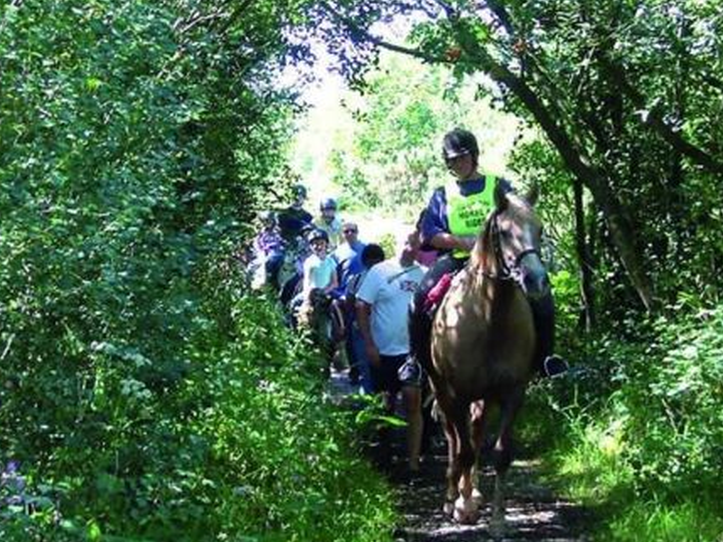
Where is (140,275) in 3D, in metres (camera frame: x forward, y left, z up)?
(5.63, 0.95, -0.02)

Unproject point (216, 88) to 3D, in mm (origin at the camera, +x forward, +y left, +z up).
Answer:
(10178, 1121, 1414)

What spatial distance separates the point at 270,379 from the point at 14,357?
4270 millimetres

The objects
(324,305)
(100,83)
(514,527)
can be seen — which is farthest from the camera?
(324,305)

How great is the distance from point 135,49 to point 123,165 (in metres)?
0.53

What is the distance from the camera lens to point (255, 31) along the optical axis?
10.5 m

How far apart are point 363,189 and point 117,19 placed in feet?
135

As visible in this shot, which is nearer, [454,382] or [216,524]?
[216,524]

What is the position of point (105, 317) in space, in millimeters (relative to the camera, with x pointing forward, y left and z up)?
(5251, 1025, -185)

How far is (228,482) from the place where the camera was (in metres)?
7.78

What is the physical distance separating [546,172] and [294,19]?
6.98m

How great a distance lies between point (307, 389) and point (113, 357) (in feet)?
13.8

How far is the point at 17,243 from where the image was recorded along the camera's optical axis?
15.6 ft

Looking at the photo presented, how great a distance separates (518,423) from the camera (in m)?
13.8

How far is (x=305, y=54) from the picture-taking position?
44.4ft

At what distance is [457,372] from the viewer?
31.0 feet

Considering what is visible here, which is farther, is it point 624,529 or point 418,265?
point 418,265

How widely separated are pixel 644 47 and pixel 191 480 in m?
5.70

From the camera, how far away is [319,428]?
9064 millimetres

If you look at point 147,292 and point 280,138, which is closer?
point 147,292

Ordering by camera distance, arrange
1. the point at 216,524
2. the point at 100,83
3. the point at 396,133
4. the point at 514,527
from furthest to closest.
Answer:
the point at 396,133
the point at 514,527
the point at 216,524
the point at 100,83

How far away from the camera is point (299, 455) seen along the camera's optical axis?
8.44 m

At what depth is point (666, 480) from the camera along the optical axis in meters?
8.88
